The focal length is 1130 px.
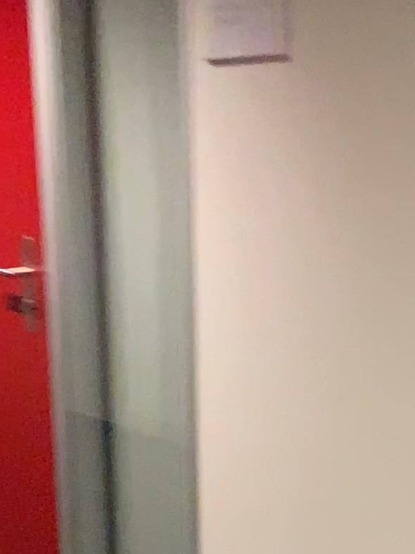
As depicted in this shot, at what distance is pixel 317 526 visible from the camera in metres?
2.03

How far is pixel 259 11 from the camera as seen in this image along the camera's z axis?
2.02 meters

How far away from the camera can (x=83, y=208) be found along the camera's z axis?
2598 millimetres

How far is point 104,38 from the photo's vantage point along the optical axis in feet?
8.28

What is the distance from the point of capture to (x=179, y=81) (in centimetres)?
237

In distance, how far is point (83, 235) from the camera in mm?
2606

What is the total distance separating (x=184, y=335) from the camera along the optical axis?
2.46 metres

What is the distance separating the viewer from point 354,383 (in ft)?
6.33

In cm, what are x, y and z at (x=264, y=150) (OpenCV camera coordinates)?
(10, -22, 205)

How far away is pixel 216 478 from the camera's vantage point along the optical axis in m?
2.22
